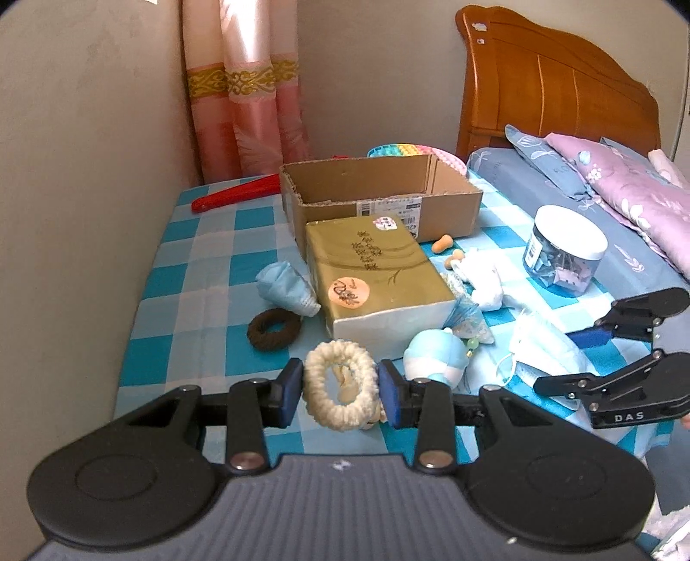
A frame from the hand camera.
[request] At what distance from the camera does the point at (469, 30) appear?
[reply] approx. 83 centimeters
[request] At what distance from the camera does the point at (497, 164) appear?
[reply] approx. 96 centimeters
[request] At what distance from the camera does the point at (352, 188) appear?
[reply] approx. 44 centimeters
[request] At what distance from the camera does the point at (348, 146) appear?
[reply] approx. 118 centimeters
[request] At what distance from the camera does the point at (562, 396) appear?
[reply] approx. 21 centimeters
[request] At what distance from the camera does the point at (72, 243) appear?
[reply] approx. 19 centimeters
